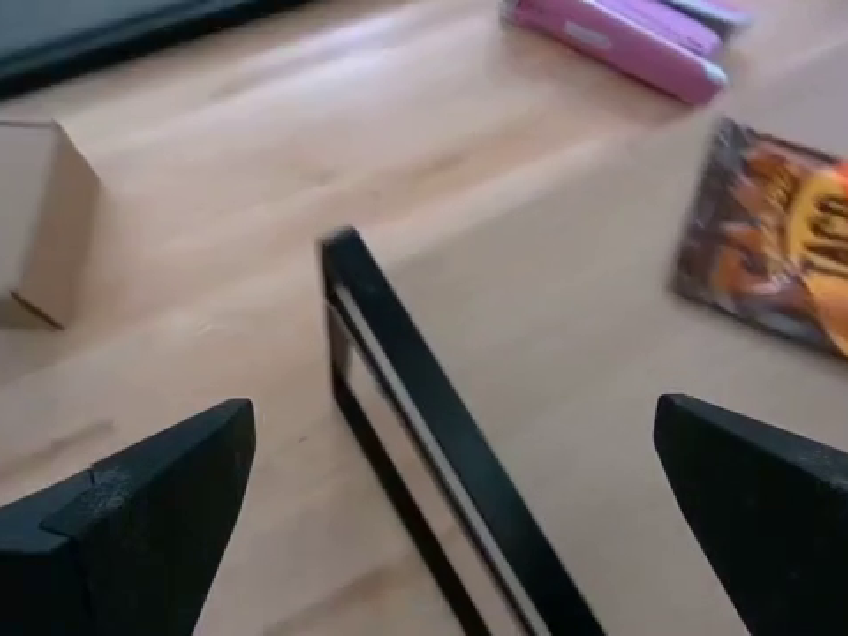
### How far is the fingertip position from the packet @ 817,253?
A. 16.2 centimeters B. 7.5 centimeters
A.

